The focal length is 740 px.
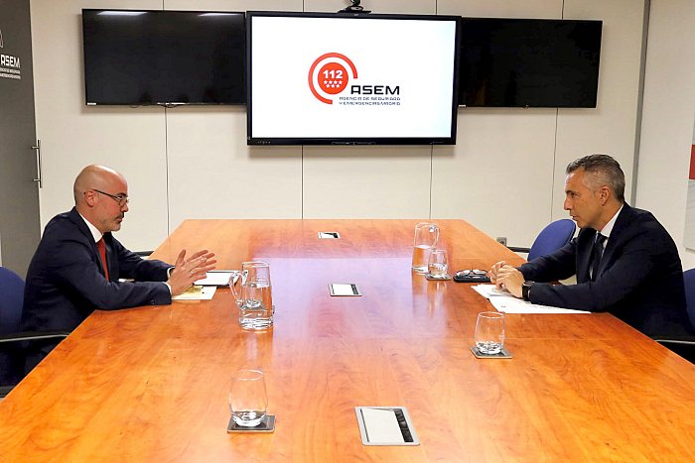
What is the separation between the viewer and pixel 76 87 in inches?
248

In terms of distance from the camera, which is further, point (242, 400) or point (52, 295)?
point (52, 295)

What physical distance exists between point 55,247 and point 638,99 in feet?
18.3

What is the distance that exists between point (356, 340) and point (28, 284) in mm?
1462

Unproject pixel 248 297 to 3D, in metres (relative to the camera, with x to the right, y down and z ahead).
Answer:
(-0.34, 0.23, 2.52)

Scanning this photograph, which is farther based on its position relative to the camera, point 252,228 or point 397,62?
point 397,62

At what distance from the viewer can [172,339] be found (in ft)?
7.71

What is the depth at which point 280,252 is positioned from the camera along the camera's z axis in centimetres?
388

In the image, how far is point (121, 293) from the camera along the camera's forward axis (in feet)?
9.04

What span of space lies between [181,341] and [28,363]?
0.88 m

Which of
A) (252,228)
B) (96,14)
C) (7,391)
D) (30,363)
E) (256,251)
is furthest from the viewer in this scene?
(96,14)

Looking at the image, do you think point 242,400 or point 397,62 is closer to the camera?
point 242,400

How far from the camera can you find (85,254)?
2.91m

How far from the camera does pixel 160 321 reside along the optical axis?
2.57 meters

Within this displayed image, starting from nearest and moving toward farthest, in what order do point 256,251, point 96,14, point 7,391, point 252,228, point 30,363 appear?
point 7,391 < point 30,363 < point 256,251 < point 252,228 < point 96,14

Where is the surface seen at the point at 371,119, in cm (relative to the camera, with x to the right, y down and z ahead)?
(21, -99, 649)

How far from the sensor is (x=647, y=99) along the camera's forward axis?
6.68 meters

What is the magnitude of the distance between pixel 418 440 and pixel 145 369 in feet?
2.79

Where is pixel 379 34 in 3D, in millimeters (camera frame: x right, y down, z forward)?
(278, -1701, 6363)

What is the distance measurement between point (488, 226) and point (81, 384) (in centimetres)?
533

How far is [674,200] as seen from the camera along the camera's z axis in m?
6.25

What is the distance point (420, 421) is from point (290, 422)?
0.30 meters

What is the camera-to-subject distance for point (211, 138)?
21.2 feet
